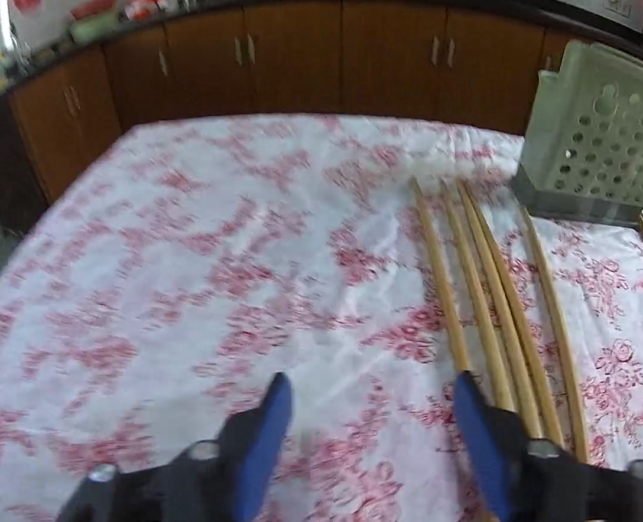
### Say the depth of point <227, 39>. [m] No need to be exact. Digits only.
1.2

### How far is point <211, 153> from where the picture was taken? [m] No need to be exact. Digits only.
0.3

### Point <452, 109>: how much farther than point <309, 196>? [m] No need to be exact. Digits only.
1.0

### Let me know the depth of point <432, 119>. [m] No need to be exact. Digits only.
1.4

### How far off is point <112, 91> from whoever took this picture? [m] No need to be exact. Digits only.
1.5

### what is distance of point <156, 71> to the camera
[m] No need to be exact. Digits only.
1.4

